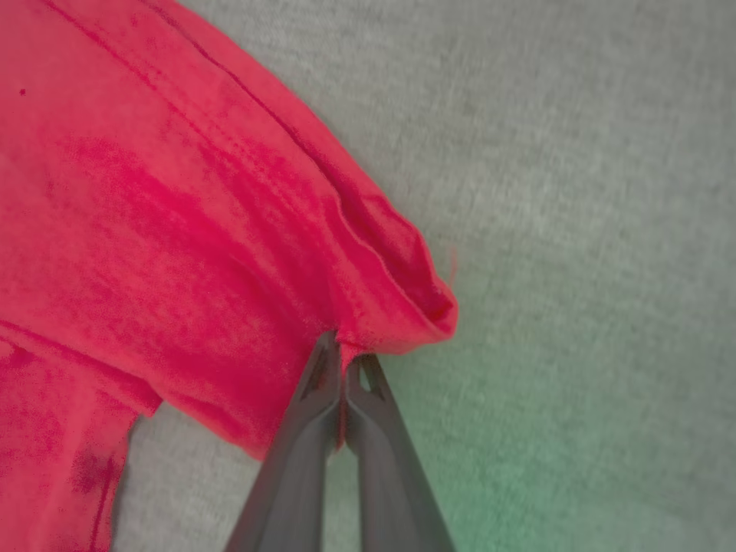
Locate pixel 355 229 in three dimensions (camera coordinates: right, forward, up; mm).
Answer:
(-3, 102, 12)

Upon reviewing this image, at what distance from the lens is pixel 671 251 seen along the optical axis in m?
0.11

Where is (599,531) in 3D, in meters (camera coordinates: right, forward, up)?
(0.063, 0.105, -0.070)

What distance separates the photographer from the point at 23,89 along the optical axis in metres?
0.10

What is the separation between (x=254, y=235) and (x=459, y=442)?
0.08m

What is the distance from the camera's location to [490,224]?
108 millimetres

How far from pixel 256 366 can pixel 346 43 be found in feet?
0.33

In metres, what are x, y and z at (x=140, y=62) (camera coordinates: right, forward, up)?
(-0.067, 0.105, 0.063)

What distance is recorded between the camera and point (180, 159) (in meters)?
0.10

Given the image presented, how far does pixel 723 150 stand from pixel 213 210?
14.7 cm

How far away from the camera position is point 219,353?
0.11 meters

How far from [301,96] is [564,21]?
81mm

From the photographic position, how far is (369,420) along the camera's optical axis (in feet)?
0.23

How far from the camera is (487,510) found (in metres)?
0.10

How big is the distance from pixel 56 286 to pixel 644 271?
0.569ft

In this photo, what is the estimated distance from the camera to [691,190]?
11.0cm

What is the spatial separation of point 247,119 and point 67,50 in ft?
0.20

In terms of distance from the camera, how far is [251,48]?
4.37 inches
